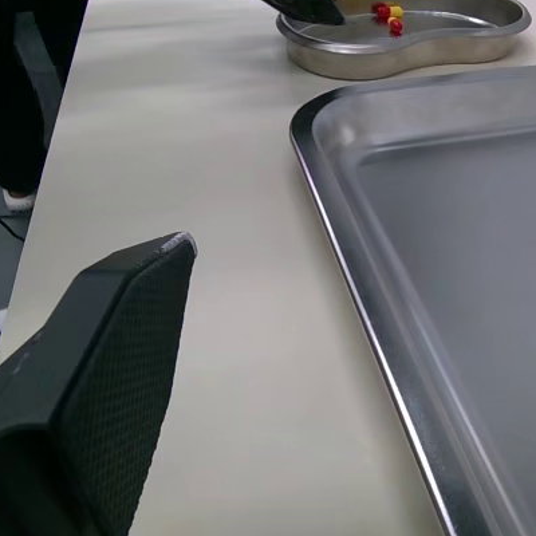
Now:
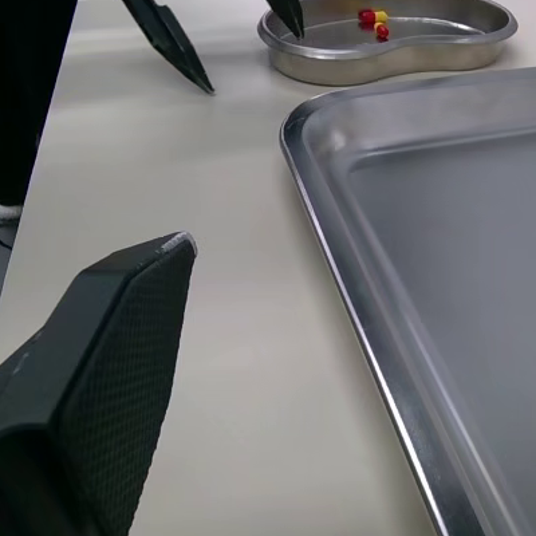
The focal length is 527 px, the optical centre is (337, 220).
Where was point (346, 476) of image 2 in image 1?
[352, 467]
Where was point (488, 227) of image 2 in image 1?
[496, 224]
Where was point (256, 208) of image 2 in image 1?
[266, 202]
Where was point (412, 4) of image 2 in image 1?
[422, 0]
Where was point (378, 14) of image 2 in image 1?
[393, 8]
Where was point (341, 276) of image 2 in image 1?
[349, 271]
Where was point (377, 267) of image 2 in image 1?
[385, 262]
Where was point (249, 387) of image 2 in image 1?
[258, 379]
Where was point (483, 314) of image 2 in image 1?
[489, 310]
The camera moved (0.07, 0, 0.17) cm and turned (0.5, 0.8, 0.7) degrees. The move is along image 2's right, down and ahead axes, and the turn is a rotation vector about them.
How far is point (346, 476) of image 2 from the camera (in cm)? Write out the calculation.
Same point in image 1: (352, 467)
Lens distortion: small
Without the rotation = (352, 467) rotated by (-0.5, -0.8, -0.7) degrees = (348, 472)
Parallax in y = 472 − 476 = -4 px, too small to triangulate
Depth by eye ≈ 14.4 cm
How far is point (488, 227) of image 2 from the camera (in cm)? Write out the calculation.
Same point in image 1: (496, 224)
Lens distortion: small
Without the rotation = (496, 224) rotated by (-0.5, -0.8, -0.7) degrees = (488, 227)
Parallax in x = 488 − 488 = 0 px, too small to triangulate
Depth by eye ≈ 22.3 cm
